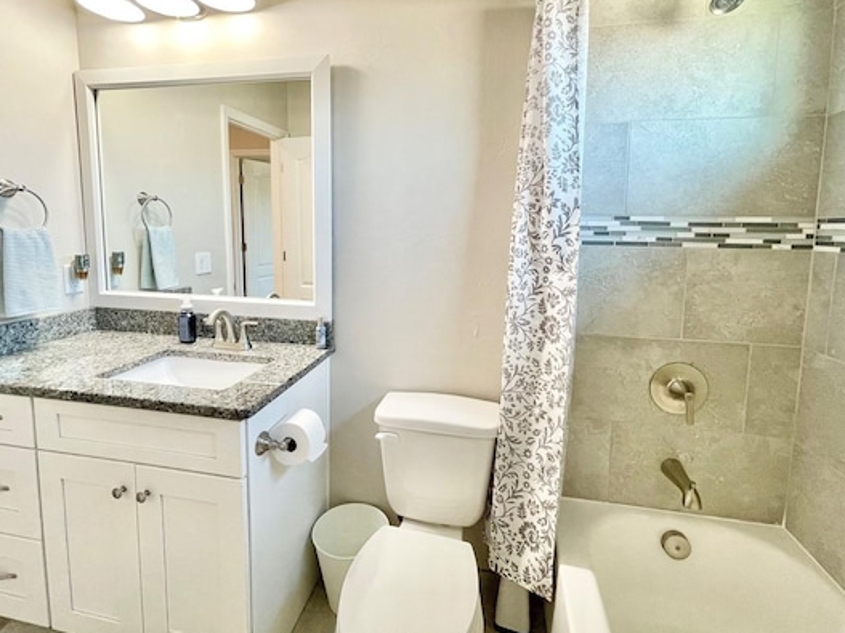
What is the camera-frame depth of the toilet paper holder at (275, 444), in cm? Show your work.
Edges: (255, 446), (296, 442)
Real size across the view ~ 11.7 cm
Apparent size = sqrt((296 - 255)**2 + (446 - 442)**2) = 41 px
Focal length ~ 420 px
Depth = focal length * real size / apparent size = 420 * 11.7 / 41 = 119.9 cm
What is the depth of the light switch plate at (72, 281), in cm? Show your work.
Edges: (71, 262), (71, 296)
Real size across the view ~ 13.8 cm
Apparent size = 296 - 262 = 34 px
Depth = focal length * real size / apparent size = 420 * 13.8 / 34 = 170.5 cm
